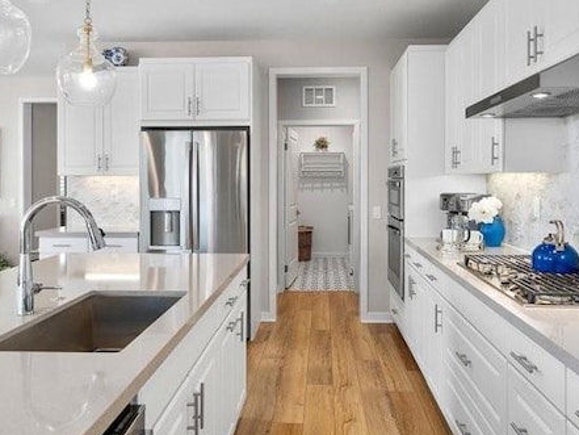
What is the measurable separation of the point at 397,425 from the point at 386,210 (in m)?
2.11

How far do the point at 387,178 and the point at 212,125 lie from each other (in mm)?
1718

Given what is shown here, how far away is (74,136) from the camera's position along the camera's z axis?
416 centimetres

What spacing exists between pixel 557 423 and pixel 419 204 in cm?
229

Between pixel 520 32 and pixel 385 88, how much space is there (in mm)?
2221

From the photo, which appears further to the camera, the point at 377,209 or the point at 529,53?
the point at 377,209

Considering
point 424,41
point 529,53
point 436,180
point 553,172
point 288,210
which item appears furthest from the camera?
point 288,210

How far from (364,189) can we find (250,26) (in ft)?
6.00

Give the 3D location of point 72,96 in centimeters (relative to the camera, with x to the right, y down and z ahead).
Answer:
(-119, -67, 243)

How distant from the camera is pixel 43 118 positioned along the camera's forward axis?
666 centimetres

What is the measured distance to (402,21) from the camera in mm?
3615

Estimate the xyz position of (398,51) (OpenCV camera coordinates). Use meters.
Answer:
(1.05, -1.60, 4.12)

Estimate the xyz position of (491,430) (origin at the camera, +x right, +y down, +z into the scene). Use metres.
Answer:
(0.79, 0.82, 1.78)

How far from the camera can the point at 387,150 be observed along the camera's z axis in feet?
13.8

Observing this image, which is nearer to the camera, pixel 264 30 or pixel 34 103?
pixel 264 30

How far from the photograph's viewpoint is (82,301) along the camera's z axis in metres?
1.74

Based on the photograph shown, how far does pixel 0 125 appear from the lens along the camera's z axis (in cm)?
590

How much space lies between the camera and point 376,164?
424cm

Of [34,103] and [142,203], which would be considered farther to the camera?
[34,103]

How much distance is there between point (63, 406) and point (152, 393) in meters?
0.29

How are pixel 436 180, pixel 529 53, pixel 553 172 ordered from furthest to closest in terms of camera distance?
pixel 436 180, pixel 553 172, pixel 529 53

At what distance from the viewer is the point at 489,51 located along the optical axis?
2.37 m

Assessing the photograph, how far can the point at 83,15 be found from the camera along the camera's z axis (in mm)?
3589
